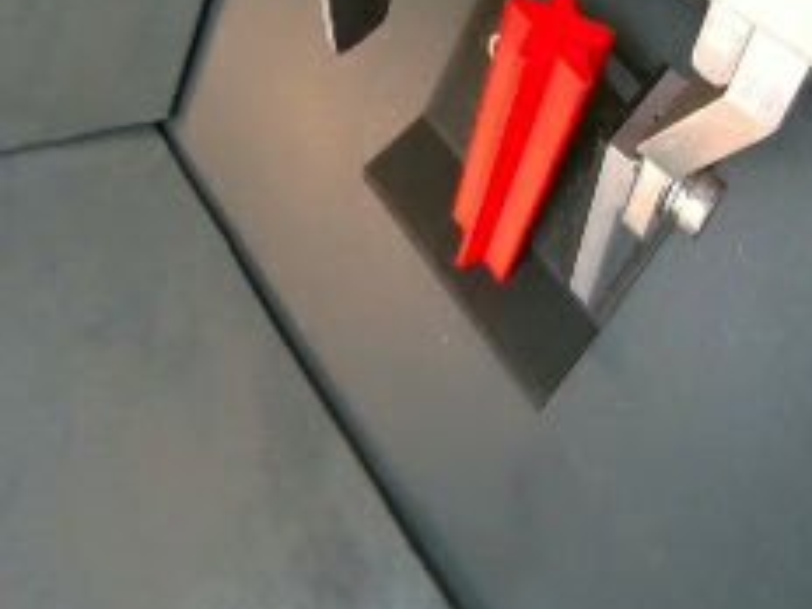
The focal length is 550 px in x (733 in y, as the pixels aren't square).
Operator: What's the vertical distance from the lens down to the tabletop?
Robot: 249 mm
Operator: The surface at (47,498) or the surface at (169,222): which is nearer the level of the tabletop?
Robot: the surface at (169,222)
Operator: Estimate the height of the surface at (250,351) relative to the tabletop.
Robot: 23 mm
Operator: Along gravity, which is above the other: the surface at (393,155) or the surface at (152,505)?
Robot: the surface at (152,505)
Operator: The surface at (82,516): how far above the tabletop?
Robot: 104 mm
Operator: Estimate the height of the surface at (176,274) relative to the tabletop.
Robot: 32 mm
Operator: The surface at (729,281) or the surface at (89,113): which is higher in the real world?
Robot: the surface at (89,113)
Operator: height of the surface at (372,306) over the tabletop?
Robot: 0 mm
